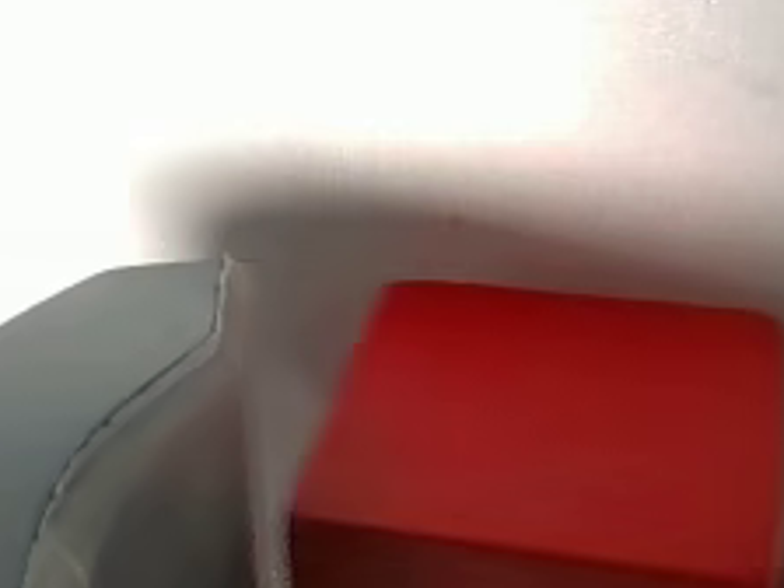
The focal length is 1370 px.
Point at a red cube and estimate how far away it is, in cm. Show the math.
Location: (540, 495)
Endpoints: (291, 543), (774, 555)
Span in the image = sqrt((774 - 291)**2 + (555 - 543)**2) = 483 px
Real span ~ 3.8 cm
Depth = focal length * real span / span in the image = 1370 * 3.8 / 483 = 10.8 cm
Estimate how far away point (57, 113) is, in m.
0.146
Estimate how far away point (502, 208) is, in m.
0.136
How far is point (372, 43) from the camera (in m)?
0.131
